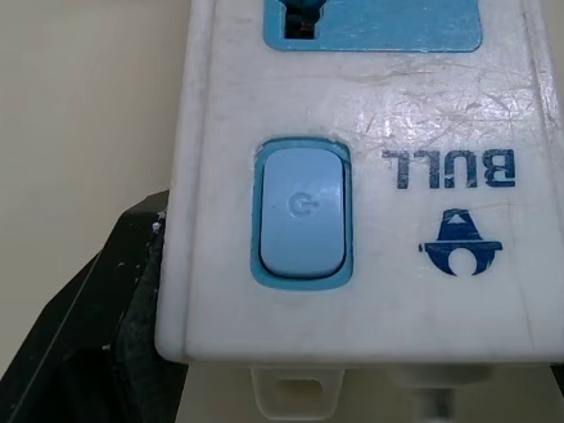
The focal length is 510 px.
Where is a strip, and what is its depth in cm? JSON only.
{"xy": [375, 104], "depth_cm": 7.4}
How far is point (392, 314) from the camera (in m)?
0.063
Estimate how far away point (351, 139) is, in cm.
7.2
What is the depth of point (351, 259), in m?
0.065
